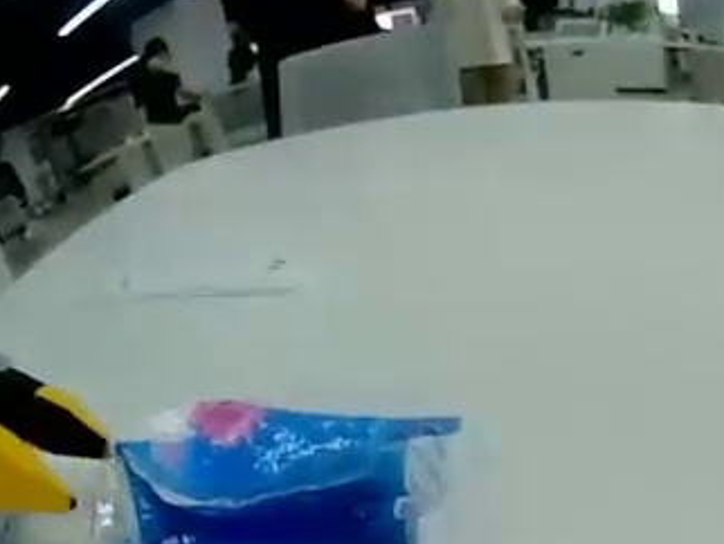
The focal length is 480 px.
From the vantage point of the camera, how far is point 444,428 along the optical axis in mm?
167

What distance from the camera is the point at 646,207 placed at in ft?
1.01

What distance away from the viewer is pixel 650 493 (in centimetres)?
12.5

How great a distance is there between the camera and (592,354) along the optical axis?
194 mm

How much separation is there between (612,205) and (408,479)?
286 millimetres

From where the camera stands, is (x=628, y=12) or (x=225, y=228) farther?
(x=628, y=12)

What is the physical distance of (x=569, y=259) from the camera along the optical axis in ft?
0.88

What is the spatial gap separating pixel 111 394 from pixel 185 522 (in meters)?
0.16

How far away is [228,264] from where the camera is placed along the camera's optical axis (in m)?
0.41

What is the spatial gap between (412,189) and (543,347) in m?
0.27

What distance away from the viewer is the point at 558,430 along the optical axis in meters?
0.16

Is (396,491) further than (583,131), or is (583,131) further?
(583,131)

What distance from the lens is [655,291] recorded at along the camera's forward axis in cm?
22.0

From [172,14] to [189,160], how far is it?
238.3 centimetres

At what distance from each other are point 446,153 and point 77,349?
0.43 metres

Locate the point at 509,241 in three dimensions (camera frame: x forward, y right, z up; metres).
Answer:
(0.307, 0.097, 0.022)

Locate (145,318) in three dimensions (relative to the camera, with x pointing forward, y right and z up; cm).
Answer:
(36.7, -18.2, -3.2)

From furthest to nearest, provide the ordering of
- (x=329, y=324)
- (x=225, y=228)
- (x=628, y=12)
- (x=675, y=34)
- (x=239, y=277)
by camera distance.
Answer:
(x=628, y=12), (x=675, y=34), (x=225, y=228), (x=239, y=277), (x=329, y=324)

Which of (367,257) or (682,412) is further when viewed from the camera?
(367,257)

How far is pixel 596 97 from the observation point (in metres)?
2.42

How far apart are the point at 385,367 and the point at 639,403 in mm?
118

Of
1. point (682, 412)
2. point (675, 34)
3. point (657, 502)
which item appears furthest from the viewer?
point (675, 34)

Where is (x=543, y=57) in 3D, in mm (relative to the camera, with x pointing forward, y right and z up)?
(2392, 977, 1271)
